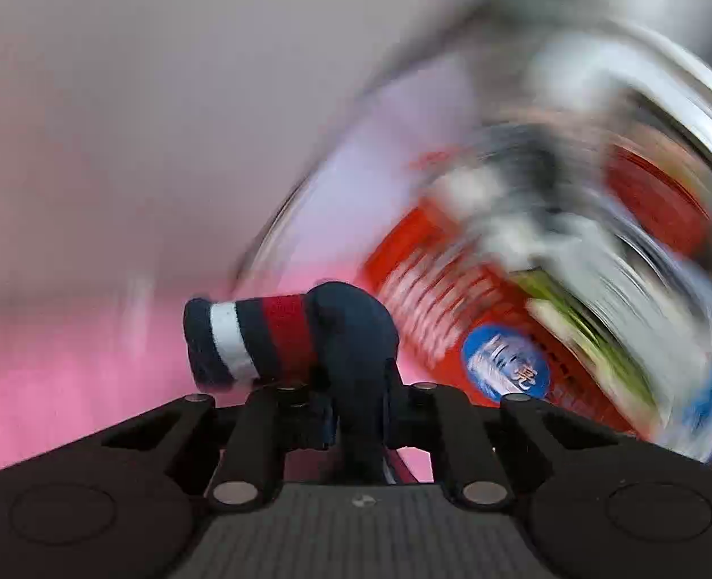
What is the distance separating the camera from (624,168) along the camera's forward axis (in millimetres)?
392

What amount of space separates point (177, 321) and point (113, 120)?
0.481ft

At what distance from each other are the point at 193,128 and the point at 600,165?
0.430m

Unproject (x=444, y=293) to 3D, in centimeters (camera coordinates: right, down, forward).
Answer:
(9.0, 0.5, 43.0)

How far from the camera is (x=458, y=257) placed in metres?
0.407

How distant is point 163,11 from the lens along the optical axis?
12.5 cm

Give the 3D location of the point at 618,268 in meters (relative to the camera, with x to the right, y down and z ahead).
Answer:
(0.229, -0.016, 0.323)

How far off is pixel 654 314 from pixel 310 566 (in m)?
0.368

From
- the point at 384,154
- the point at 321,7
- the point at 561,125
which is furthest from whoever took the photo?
the point at 561,125

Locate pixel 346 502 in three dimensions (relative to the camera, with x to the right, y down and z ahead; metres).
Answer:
(-0.002, 0.032, 0.058)

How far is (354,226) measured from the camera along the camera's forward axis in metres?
0.382

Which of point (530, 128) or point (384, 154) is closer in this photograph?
point (384, 154)

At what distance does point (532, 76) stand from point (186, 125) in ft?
1.778

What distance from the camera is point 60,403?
6.45 inches

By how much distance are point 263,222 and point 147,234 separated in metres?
0.090

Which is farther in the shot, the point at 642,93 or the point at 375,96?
the point at 642,93

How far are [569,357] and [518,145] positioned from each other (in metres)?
0.245

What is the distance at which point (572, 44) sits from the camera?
0.512 meters

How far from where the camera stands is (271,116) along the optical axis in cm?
21.3

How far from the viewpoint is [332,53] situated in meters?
0.209

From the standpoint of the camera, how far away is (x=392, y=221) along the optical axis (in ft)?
1.410

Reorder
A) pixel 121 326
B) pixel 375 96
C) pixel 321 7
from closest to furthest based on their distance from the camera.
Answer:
pixel 321 7 < pixel 121 326 < pixel 375 96

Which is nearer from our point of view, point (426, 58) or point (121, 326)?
point (121, 326)
